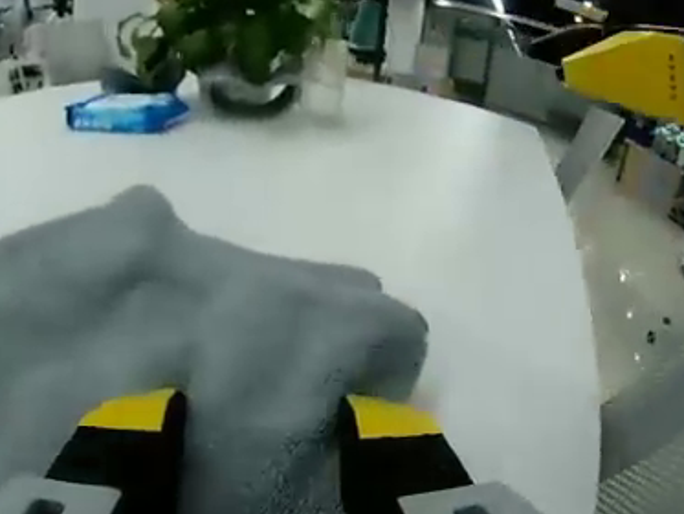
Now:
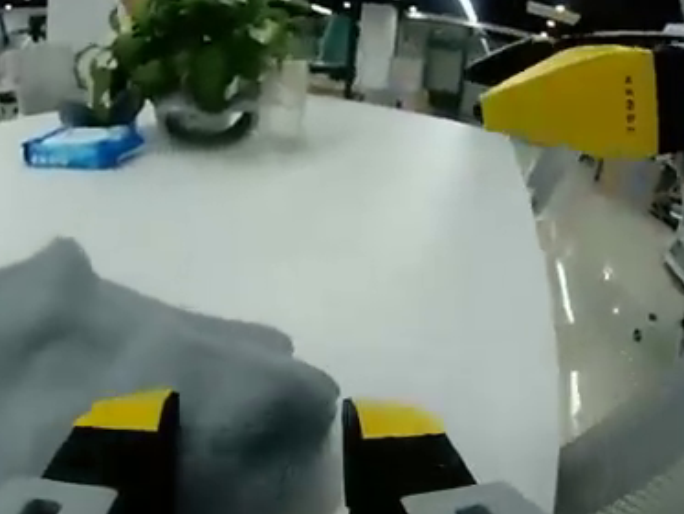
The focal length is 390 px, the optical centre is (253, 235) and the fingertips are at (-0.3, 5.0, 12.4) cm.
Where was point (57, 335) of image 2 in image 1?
[145, 277]
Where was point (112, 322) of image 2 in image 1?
[200, 267]
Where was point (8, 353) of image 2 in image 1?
[88, 298]
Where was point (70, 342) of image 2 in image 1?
[160, 285]
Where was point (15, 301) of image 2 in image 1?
[96, 244]
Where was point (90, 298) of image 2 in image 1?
[177, 242]
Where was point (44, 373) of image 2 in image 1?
[132, 317]
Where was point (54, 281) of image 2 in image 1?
[140, 223]
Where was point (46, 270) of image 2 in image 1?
[130, 214]
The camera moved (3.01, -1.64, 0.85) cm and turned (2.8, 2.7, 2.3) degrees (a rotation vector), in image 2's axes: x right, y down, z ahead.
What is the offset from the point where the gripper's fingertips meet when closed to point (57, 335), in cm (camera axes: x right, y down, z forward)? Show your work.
Same point in image 1: (145, 277)
Lens distortion: too large to triangulate
Depth by eye ≈ 14.7 cm
Right of the camera ≈ -8.4 cm
Down from the camera ≈ 4.3 cm
Offset = (right, down, depth) - fingertips = (-8.4, 4.3, 14.7) - (-0.3, 5.0, 12.4) = (-8.1, -0.7, 2.3) cm
Is that point where the fingertips would close? no
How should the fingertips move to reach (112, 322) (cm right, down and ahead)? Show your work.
Same point in image 1: (200, 267)
Lens distortion: too large to triangulate
Depth by eye ≈ 15.7 cm
Right of the camera ≈ -6.1 cm
Down from the camera ≈ 3.7 cm
Offset = (right, down, depth) - fingertips = (-6.1, 3.7, 15.7) - (-0.3, 5.0, 12.4) = (-5.8, -1.3, 3.3) cm
Is that point where the fingertips would close? no
